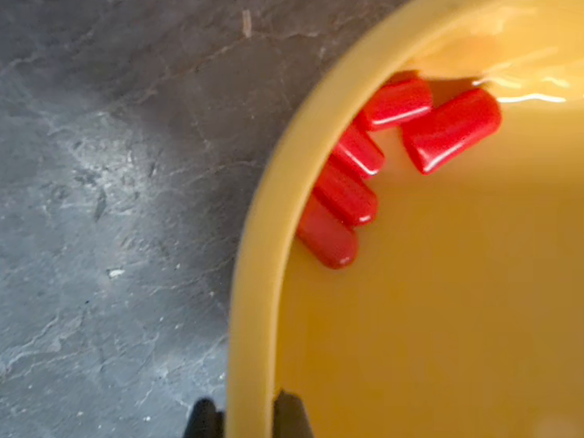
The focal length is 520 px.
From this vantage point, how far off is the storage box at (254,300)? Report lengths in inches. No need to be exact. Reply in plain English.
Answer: From where the picture was taken, the storage box at (254,300) is about 3 in away.
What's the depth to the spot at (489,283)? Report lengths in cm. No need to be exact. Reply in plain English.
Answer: In camera coordinates, the spot at (489,283) has a depth of 16 cm.
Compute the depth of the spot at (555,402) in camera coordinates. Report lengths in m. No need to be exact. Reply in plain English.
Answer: In camera coordinates, the spot at (555,402) has a depth of 0.17 m.
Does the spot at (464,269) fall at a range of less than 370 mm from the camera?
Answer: Yes.
